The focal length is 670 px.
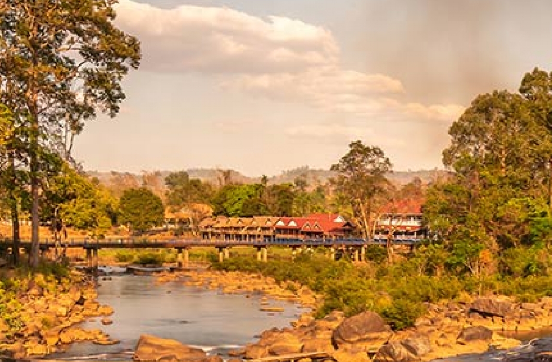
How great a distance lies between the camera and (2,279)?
3660 cm

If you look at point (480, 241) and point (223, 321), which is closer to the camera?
point (223, 321)

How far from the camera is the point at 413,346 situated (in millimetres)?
20730

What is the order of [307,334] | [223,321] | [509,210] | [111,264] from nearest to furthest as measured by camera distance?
1. [307,334]
2. [223,321]
3. [509,210]
4. [111,264]

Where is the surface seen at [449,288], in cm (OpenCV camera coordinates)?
(915, 570, 3386)

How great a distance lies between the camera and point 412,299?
3187 centimetres

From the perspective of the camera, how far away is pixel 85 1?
38.8m

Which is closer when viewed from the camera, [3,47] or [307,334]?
[307,334]

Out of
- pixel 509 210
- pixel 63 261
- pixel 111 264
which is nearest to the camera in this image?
pixel 509 210

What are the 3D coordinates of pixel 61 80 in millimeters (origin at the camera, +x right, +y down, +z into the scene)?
(-11219, -5305, 39744)

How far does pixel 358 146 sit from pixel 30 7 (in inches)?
1162

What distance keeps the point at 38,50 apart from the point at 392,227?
28.3 meters

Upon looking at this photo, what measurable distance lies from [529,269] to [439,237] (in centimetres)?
696

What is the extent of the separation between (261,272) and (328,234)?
18.7 meters

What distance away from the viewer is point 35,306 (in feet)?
107

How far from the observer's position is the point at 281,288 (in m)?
48.6

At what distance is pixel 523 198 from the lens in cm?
4160

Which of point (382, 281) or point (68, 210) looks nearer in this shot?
point (382, 281)

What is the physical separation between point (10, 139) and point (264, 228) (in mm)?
48302

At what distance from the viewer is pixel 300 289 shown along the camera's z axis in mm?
46788

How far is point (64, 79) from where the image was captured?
39.9 metres

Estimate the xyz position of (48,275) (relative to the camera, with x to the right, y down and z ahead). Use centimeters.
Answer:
(-1265, 557, 4142)

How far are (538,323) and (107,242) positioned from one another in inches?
1827
